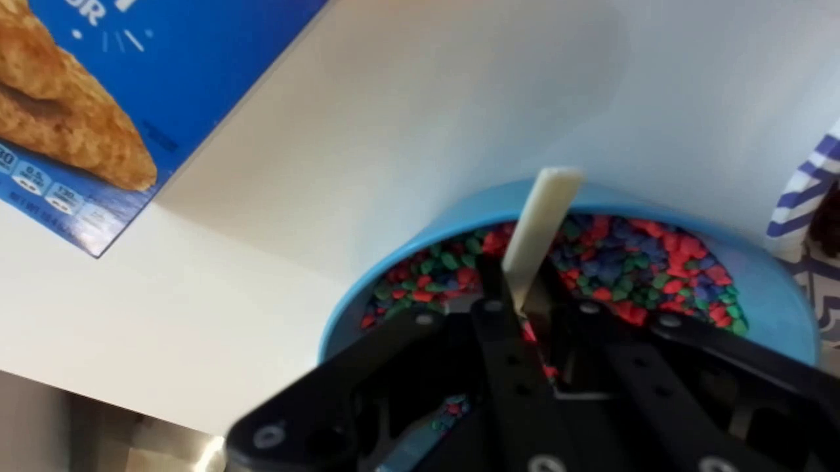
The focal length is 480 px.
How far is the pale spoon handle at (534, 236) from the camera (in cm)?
14.8
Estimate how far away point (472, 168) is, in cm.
19.8
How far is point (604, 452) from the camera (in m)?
0.082
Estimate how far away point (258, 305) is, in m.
0.257
